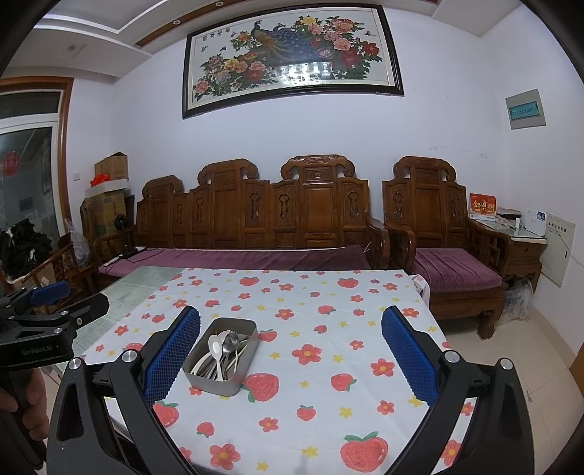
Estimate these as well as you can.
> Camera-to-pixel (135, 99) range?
5.2 ft
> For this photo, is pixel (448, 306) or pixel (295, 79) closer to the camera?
pixel (448, 306)
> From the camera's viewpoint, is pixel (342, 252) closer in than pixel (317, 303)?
no
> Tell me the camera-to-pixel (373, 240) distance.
4.0 ft
